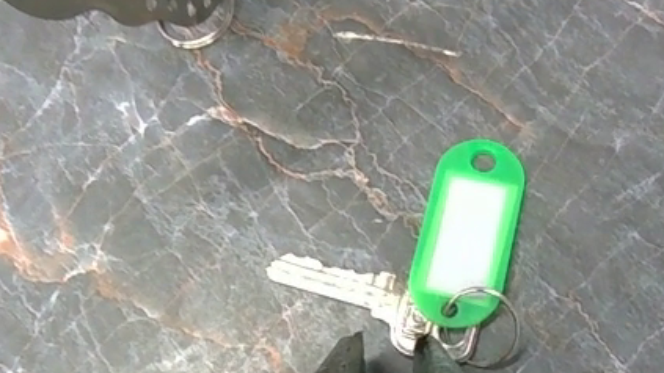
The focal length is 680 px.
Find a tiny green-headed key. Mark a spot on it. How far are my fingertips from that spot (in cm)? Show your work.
Where the fingertips would meet: at (388, 349), depth ≈ 15.0 cm
Tiny green-headed key: at (465, 240), depth ≈ 16.1 cm
Ahead = object depth − fingertip depth = 16.1 − 15.0 = 1.1 cm
Right of the fingertips ≈ 1.8 cm
Down from the fingertips ≈ -2.5 cm
Total distance = √(ahead² + right² + down²) = √(1.1² + 1.8² + (-2.5)²) = 3.3 cm
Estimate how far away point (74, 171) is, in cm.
17.8
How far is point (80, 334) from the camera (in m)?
0.165
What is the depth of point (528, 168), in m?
0.169
